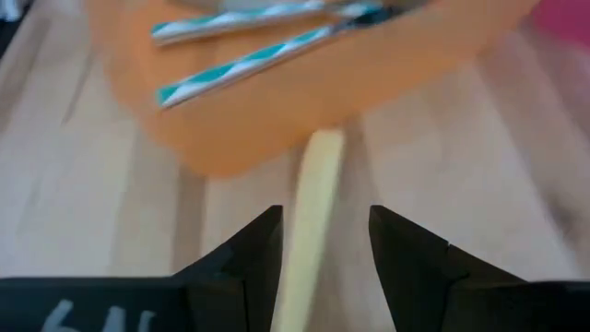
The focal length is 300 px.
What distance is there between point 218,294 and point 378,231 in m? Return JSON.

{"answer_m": 0.060}

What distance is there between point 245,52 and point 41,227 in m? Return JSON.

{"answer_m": 0.152}

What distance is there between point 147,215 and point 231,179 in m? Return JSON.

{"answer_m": 0.045}

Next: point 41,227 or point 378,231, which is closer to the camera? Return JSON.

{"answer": "point 378,231"}

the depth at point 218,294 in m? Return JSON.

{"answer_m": 0.043}

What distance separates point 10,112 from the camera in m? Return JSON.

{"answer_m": 0.179}

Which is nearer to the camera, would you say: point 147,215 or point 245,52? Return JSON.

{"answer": "point 147,215"}

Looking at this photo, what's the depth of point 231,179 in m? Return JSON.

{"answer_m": 0.158}

